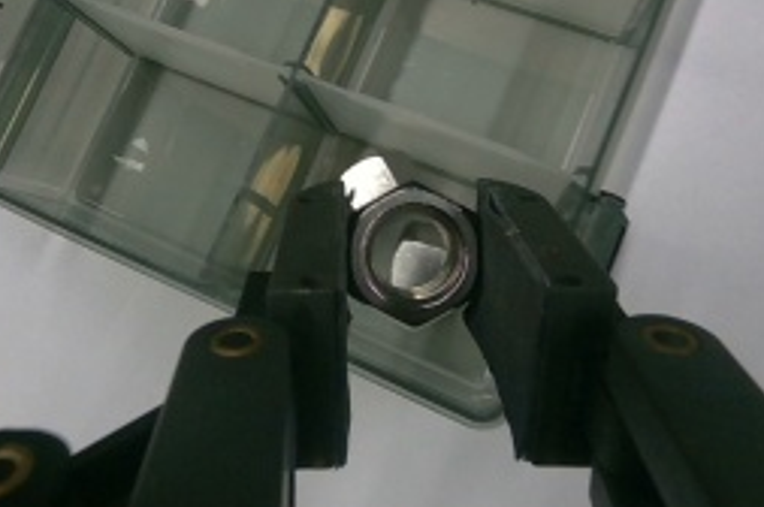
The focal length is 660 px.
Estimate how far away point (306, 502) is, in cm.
16.2
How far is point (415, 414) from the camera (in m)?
0.162
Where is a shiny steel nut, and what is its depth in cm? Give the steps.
Location: (415, 248)
Opposite edges: (386, 309), (440, 201)
Span in the image = √((440 − 386)² + (309 − 201)²) = 121 px
True span ≈ 1.8 cm
Distance = focal length × true span ÷ span in the image = 660 × 1.8 ÷ 121 = 9.8 cm
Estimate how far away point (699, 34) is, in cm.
16.4
